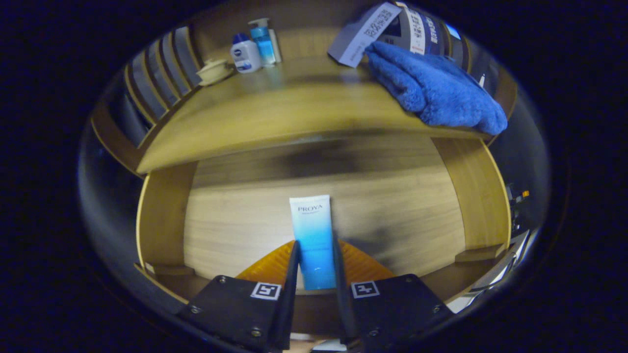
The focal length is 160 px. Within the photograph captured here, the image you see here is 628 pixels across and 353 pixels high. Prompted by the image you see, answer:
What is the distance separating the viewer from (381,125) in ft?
0.42

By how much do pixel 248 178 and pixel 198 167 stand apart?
0.14 meters

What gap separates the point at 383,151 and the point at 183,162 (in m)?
0.30

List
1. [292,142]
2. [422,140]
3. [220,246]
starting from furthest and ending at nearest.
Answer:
1. [422,140]
2. [220,246]
3. [292,142]

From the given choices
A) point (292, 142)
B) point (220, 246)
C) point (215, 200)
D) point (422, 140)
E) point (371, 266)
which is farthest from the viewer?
point (422, 140)

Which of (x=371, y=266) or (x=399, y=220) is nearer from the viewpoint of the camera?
(x=371, y=266)

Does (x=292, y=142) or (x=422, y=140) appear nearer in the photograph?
(x=292, y=142)

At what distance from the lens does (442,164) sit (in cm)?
24.3

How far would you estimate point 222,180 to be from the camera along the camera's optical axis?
0.26 metres

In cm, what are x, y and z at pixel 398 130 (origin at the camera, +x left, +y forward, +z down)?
(-7.4, 12.7, -5.5)

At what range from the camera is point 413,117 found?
133 millimetres

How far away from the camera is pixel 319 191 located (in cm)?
23.8

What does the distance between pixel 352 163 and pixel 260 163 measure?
157mm

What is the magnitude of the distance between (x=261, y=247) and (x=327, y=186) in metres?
0.14

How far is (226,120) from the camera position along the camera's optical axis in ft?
0.49

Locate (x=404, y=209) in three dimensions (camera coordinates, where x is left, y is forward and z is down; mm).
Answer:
(-128, 213, 45)

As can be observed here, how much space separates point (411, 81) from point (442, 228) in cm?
23.6

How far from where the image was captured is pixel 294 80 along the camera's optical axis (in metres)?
0.19

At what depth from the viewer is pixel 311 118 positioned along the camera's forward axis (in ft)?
0.45

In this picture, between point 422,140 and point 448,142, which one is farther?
point 422,140

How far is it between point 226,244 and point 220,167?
0.17m

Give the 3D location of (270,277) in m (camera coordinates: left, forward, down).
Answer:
(0.029, 0.079, 0.066)

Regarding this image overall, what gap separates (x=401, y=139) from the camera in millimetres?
277
